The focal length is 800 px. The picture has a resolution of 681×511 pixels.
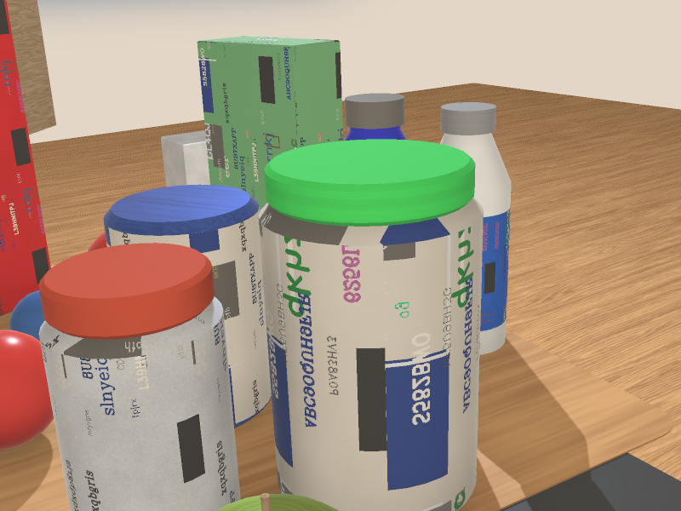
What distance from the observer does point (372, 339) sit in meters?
0.280

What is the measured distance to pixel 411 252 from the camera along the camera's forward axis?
0.891ft

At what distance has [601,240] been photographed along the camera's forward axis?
2692 millimetres

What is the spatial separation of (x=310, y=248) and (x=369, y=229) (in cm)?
2.2

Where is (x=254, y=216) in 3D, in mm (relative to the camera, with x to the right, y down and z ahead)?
(-40, -18, 377)

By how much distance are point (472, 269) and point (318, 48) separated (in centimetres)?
22.6

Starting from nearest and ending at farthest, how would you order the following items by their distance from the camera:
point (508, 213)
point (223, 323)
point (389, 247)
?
point (389, 247) → point (223, 323) → point (508, 213)

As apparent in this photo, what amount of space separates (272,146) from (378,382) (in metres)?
0.240

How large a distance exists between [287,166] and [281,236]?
29 millimetres

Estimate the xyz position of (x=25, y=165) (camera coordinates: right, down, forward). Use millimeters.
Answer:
(-212, -61, 538)

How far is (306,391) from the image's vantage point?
0.976 ft

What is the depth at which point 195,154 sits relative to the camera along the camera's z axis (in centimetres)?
292.1

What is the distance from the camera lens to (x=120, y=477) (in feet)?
0.926

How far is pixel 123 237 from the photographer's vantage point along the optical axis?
0.358 metres

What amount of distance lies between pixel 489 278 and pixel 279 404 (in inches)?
6.94

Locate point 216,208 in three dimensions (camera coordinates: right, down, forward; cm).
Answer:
(-5.8, -2.2, 37.1)

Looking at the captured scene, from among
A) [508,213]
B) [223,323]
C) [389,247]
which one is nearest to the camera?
[389,247]

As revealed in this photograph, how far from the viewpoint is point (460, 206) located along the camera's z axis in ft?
0.930

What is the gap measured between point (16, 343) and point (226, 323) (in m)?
0.098

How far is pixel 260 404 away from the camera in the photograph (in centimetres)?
40.1

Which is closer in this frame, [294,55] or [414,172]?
[414,172]

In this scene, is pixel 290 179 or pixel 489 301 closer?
pixel 290 179

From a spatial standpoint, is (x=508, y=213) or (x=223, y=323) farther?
(x=508, y=213)
